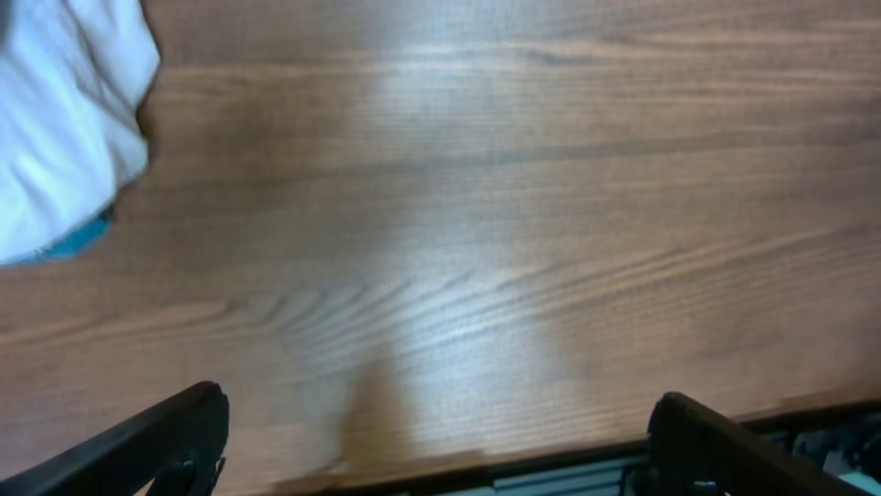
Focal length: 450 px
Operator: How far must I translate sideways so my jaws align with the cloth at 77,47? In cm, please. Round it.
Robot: left 19
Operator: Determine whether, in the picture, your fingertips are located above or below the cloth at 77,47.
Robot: below
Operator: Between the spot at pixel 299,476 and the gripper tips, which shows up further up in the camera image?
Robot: the gripper tips
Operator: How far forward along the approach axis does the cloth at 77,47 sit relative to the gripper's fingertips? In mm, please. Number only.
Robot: 178
